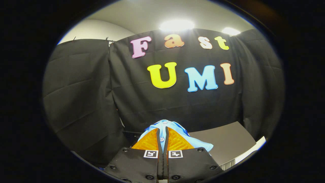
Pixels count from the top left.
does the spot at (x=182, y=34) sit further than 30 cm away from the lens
Yes.
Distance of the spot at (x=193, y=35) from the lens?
~72.4 cm.
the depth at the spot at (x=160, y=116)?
~97.0 cm.
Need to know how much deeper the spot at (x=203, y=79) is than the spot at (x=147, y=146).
~76.2 cm.
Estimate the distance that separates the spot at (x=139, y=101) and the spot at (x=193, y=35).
~116.8 cm.
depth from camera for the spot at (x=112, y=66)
~79.3 cm.
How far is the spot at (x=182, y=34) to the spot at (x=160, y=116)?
~119.2 cm.
